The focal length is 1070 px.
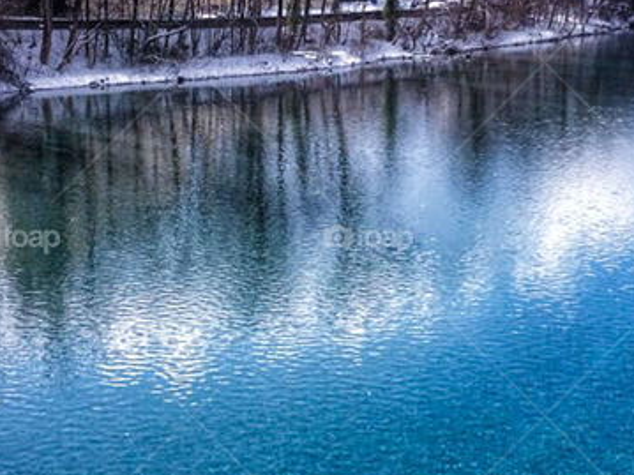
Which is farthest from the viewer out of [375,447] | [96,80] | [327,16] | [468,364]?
[327,16]

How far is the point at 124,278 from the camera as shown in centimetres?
1792

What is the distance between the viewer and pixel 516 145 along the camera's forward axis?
30.2 metres

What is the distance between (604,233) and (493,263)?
3.16 metres

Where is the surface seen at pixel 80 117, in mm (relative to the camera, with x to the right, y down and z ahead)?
(-7993, -4072, 35978)

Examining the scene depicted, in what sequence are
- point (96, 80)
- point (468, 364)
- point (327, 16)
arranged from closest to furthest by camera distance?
point (468, 364) < point (96, 80) < point (327, 16)

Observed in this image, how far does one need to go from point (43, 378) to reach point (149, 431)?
2185 millimetres

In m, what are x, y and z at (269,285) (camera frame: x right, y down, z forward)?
(-0.78, 0.78, 17.65)

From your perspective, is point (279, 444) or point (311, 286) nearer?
point (279, 444)

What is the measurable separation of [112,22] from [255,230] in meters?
28.0

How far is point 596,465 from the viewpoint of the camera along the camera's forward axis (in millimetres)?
11780

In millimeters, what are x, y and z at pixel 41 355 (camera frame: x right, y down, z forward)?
(-3739, 1598, 14623)

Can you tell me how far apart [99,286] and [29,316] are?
63.1 inches

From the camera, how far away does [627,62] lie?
179ft

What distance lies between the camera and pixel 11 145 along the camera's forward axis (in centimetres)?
3032

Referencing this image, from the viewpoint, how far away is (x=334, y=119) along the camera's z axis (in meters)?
36.1

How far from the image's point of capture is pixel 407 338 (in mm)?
15301

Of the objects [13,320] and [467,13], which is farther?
[467,13]

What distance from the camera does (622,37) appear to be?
238ft

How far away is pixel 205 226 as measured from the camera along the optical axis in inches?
839

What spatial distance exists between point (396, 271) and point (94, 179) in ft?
34.1

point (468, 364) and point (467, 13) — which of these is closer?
point (468, 364)

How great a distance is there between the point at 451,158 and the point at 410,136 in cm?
391
